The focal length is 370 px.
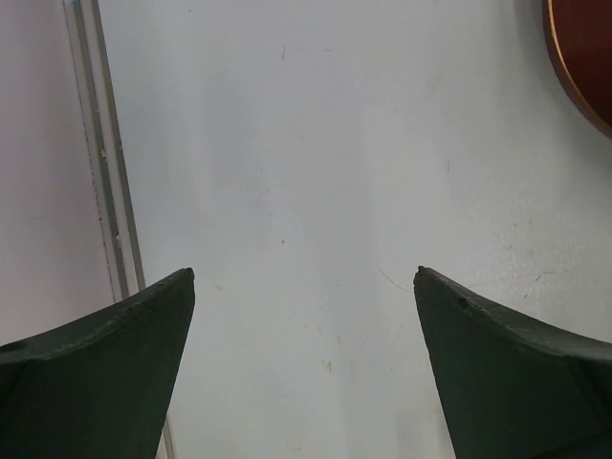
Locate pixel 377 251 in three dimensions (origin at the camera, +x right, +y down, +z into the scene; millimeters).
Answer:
(62, 17, 339)

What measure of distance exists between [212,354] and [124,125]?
0.235m

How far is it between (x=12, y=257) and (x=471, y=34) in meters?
0.424

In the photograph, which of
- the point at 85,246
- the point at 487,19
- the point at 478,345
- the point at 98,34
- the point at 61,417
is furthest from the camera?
the point at 85,246

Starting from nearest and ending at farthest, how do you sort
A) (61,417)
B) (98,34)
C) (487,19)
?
(61,417)
(487,19)
(98,34)

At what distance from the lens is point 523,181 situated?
31.8 centimetres

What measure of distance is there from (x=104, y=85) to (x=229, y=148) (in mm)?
141

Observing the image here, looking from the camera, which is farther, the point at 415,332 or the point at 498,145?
the point at 415,332

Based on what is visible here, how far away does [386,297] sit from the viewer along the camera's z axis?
0.343 metres

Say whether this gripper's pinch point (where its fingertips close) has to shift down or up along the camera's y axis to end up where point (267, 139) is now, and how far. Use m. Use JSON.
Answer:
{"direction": "up", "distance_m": 0.102}

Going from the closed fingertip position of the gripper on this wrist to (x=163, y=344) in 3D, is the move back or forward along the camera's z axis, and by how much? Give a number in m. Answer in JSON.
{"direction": "back", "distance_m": 0.033}

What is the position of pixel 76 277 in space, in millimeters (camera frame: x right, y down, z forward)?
(-233, 45, 370)

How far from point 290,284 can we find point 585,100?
0.288 m

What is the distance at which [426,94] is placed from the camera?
1.043 ft

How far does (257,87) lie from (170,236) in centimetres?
16.1

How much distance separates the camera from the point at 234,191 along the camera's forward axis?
1.136ft

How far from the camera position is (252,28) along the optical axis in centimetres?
32.6

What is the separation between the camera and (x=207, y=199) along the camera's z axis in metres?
0.350

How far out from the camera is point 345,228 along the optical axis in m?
0.340

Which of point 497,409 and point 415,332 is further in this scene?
point 415,332

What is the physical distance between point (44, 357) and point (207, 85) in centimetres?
31.5

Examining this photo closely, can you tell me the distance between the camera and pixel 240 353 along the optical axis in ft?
1.199

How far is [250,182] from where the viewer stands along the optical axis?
0.344m

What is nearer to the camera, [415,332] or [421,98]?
[421,98]

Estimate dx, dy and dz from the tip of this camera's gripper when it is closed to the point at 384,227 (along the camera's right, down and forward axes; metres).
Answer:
(0.070, -0.023, 0.186)

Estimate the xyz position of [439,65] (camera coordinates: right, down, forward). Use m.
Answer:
(0.110, -0.141, 0.314)

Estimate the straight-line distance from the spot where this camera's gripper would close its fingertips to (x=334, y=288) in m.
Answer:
0.203
